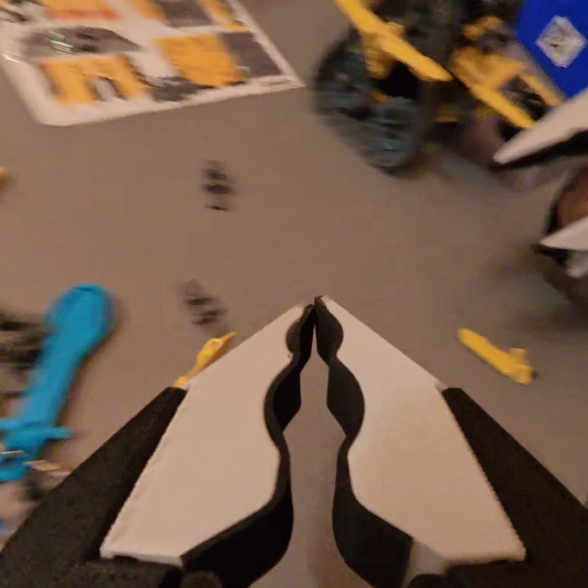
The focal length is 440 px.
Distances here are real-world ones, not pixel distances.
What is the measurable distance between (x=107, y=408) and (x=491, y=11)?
346 mm

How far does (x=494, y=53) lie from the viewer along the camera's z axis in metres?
0.312

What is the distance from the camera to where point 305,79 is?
15.07 inches

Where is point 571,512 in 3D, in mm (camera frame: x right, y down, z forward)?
(44, 35, 63)

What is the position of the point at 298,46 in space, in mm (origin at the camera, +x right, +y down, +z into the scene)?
(6, -203, 403)

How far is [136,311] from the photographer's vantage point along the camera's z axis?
0.233 meters

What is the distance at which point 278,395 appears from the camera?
95mm

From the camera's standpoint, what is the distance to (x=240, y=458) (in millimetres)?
77

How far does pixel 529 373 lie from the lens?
0.282 meters

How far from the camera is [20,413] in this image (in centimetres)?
18.3

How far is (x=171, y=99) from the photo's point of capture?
1.059 feet

